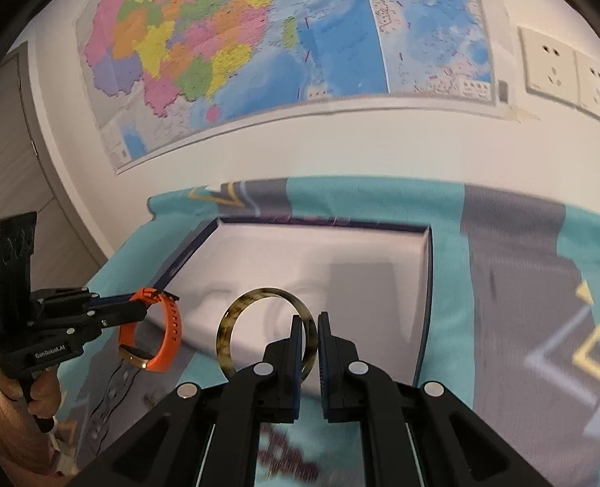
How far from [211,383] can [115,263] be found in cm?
40.1

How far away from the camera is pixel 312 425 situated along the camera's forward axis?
14.1 centimetres

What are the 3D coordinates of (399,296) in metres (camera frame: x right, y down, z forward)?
(0.092, 0.048, 0.209)

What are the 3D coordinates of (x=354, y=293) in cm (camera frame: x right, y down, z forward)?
(5.2, 4.8, 22.5)

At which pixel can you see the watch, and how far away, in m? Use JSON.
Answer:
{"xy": [170, 332], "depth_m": 0.142}

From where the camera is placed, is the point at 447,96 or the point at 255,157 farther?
the point at 255,157

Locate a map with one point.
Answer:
(234,54)

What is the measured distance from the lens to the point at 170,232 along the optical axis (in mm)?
448

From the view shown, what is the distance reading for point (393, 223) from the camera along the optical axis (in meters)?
0.249

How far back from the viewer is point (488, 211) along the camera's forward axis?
24.6cm

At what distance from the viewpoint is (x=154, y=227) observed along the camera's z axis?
493 mm

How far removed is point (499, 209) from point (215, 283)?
37.8cm

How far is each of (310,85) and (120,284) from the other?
17.22 inches

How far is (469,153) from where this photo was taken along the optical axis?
23.7 centimetres

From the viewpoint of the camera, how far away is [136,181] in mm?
582

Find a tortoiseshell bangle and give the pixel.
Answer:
(226, 329)

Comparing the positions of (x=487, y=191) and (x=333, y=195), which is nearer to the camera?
(x=487, y=191)

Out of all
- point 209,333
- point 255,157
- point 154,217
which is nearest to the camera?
point 209,333

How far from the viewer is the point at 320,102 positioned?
28.3cm

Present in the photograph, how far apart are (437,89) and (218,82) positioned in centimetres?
31.0
